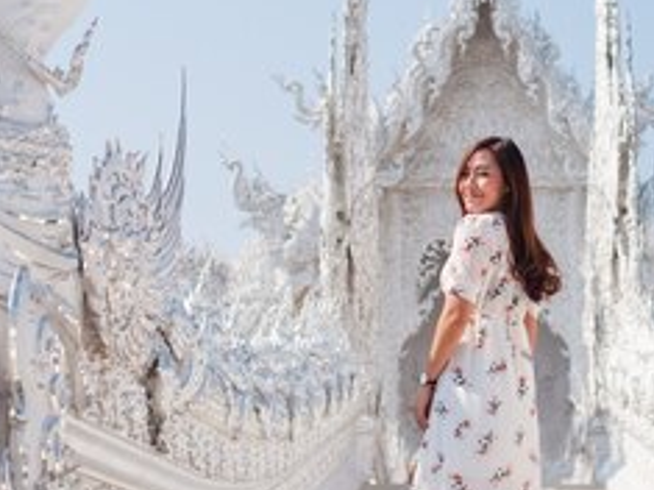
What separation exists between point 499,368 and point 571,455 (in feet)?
39.0

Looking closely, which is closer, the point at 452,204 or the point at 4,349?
the point at 4,349

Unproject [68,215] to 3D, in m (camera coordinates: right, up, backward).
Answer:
(-0.63, 0.07, -4.23)

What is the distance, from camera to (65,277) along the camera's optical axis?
4.19m

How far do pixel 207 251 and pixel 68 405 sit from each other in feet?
39.0

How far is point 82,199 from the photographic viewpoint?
428 cm

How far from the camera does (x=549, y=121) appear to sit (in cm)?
1580

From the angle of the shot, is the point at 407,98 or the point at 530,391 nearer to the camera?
the point at 530,391

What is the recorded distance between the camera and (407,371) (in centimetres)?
1658

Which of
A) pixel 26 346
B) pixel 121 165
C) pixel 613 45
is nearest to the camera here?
pixel 26 346

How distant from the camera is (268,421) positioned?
6993 millimetres

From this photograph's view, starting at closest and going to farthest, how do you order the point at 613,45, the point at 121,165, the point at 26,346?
the point at 26,346 → the point at 121,165 → the point at 613,45

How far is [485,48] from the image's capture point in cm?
1638

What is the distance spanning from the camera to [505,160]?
3.88 m

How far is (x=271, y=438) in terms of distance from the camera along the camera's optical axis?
7.09 meters

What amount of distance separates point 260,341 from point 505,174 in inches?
213

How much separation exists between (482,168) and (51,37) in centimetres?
133

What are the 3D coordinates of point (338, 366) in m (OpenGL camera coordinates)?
(0.08, -0.81, -11.34)

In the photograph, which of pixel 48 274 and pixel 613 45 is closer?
pixel 48 274

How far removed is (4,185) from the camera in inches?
165

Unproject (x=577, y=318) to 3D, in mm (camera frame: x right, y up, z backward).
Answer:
(2356, -699, -15778)

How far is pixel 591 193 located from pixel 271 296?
3.01m

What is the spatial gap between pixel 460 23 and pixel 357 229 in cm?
243
